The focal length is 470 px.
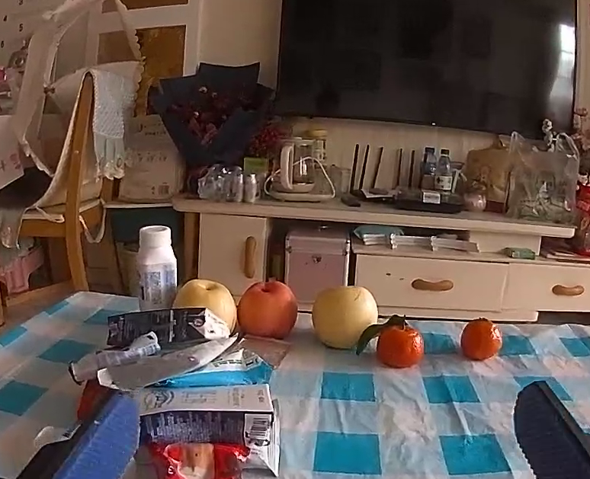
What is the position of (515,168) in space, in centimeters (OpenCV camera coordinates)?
(81.4, -27.1, 158.3)

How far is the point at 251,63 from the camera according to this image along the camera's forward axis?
1748 millimetres

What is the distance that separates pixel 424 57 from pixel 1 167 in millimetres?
1578

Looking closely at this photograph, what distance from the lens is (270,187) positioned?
1.644 metres

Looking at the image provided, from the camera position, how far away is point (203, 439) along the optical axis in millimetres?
333

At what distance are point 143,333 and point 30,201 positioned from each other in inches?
50.50

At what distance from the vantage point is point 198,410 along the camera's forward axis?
0.329 meters

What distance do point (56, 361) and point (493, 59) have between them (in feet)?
5.814

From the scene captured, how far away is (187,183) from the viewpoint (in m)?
1.707

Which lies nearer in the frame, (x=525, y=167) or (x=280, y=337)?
(x=280, y=337)

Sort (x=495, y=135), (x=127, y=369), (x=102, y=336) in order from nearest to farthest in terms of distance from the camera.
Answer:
(x=127, y=369) → (x=102, y=336) → (x=495, y=135)

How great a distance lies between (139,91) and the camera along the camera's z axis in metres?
1.814

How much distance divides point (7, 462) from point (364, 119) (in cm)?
166.3

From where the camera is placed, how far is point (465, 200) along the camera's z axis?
1.624m

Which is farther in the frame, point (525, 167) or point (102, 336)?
point (525, 167)

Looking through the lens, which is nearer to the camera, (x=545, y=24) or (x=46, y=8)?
(x=545, y=24)

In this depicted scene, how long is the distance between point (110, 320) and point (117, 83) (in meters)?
1.274

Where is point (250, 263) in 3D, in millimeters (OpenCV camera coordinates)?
(-155, 81, 1615)

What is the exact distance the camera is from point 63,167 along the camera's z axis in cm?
138.6

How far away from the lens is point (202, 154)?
1627mm

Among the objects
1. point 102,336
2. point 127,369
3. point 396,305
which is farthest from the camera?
point 396,305

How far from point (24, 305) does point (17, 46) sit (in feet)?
4.088

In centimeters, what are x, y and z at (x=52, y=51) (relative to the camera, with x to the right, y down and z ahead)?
(-76.5, -59.2, 123.7)
